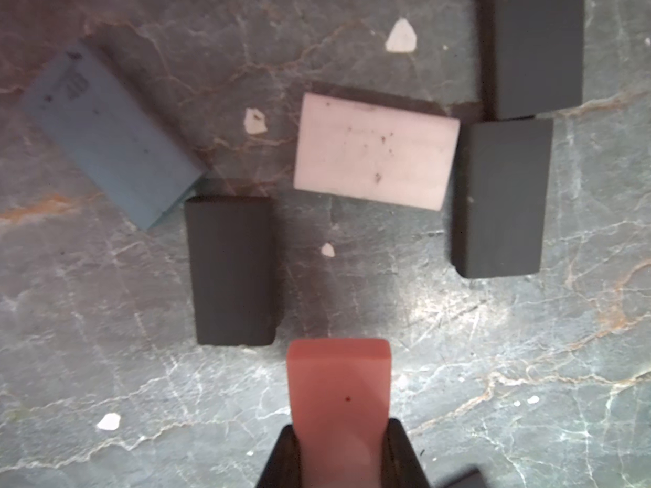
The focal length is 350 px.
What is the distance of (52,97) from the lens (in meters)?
0.096

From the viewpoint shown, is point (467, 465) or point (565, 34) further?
point (467, 465)

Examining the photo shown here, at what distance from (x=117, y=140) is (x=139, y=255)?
36 millimetres

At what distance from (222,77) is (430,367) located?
4.48 inches

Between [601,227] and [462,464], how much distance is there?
0.099 m

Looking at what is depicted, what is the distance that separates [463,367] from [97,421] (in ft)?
0.448

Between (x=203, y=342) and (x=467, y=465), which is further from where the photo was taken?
(x=467, y=465)

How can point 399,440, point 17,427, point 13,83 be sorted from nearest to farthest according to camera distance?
point 399,440 → point 13,83 → point 17,427

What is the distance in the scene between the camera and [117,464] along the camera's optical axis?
0.460 feet

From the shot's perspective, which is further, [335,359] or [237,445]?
[237,445]

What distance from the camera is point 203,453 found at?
13.9cm

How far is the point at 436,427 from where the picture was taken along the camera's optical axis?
0.135 metres

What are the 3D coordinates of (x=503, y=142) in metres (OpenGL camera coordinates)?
(0.051, 0.027, -0.098)

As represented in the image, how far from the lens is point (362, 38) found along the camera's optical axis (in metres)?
0.100

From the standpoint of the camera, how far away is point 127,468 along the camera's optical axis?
141 millimetres

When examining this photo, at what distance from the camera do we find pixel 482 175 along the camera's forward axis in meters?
0.101

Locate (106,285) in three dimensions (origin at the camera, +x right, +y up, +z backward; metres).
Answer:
(-0.073, -0.013, -0.121)

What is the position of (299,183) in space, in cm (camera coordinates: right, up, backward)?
(-0.7, 1.6, -10.2)

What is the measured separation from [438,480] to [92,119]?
16.9 cm

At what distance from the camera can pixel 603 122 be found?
10.6 cm

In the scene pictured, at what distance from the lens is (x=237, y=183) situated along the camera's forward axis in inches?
4.40

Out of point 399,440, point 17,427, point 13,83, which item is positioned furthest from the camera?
point 17,427

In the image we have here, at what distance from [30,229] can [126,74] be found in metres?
0.057
